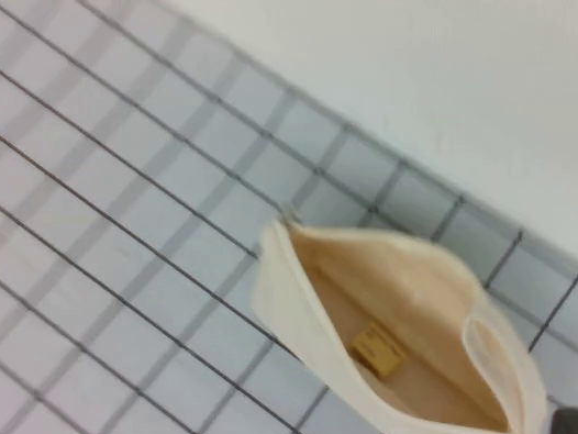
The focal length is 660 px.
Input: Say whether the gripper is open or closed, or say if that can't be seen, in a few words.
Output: It can't be seen clearly
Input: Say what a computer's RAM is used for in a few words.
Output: Temporarily storing data in use
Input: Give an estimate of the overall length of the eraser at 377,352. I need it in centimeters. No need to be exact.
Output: 3
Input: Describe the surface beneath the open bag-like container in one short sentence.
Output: It is a pale surface with a grid of dark lines above it that cast blurry shadows.
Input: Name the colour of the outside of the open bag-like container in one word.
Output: Cream
